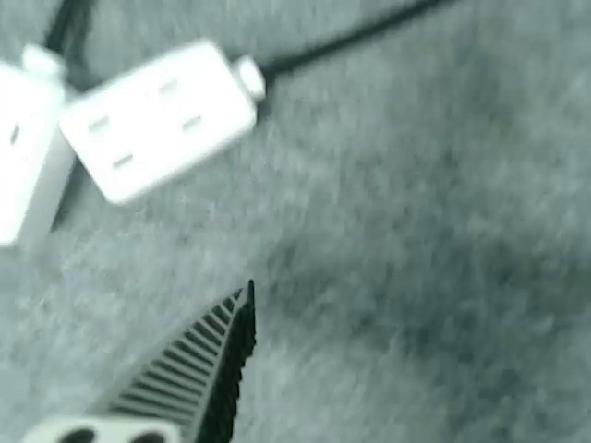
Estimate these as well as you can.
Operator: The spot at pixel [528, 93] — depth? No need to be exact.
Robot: 0.14 meters
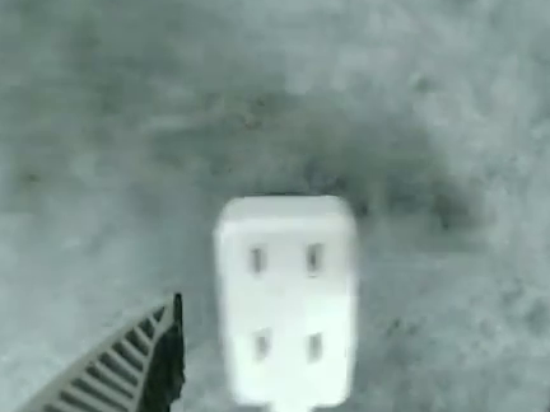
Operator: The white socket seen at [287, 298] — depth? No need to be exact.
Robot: 0.13 meters
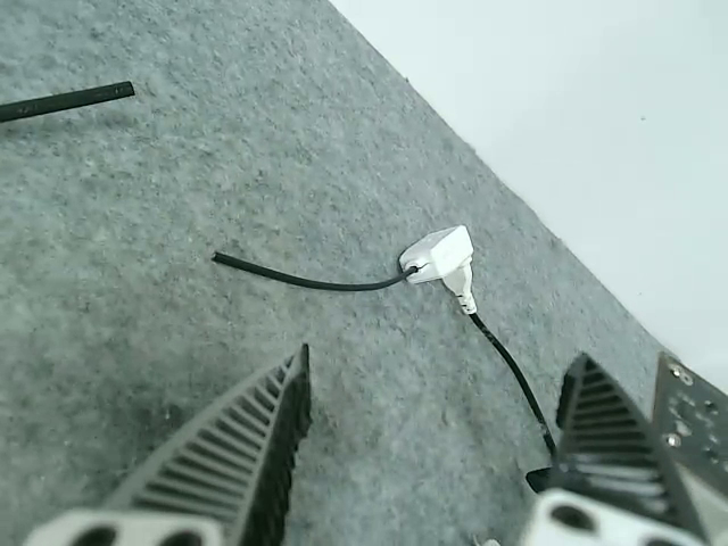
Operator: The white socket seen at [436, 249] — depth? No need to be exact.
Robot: 0.31 meters
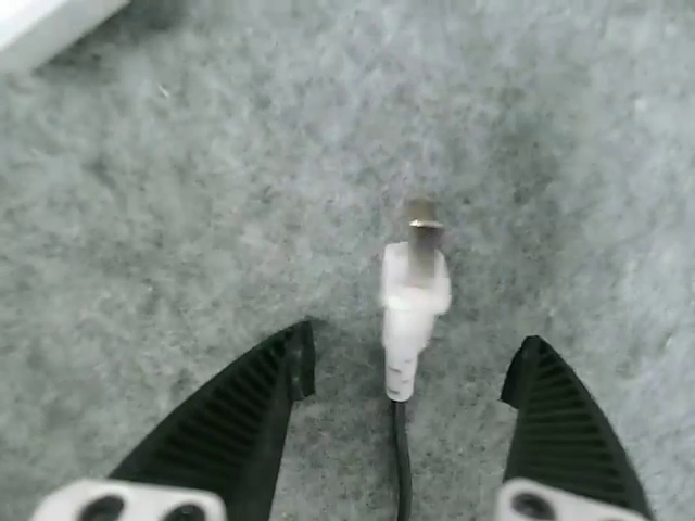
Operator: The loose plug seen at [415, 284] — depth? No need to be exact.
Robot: 0.10 meters
